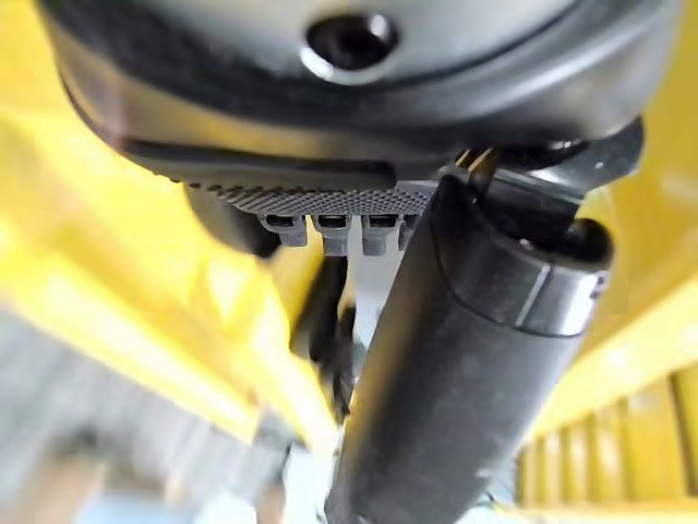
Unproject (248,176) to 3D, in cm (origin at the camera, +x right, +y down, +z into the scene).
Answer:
(-2.3, -2.0, 6.6)

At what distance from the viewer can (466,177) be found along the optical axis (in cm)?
6.2

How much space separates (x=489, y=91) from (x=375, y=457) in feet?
0.27

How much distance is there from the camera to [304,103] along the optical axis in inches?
2.08

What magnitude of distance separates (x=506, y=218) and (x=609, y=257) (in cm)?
1.8

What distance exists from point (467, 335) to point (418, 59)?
0.05m

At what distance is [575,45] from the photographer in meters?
0.04

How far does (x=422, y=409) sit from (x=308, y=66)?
0.221 ft

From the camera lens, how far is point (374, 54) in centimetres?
4.7

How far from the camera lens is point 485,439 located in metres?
0.07

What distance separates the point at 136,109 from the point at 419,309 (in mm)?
59

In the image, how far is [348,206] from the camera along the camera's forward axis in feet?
0.31

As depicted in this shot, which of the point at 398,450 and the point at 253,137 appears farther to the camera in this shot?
the point at 398,450

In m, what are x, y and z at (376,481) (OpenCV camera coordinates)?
(0.003, 0.053, 0.085)

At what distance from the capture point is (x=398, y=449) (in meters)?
0.08

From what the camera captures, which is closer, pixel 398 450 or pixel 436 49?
pixel 436 49

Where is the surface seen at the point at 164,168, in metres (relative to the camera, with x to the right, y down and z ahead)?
(-0.038, -0.020, 0.061)

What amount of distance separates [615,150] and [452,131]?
27 millimetres

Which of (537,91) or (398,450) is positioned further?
(398,450)

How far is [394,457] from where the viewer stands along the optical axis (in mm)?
80

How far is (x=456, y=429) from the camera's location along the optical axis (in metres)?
0.07
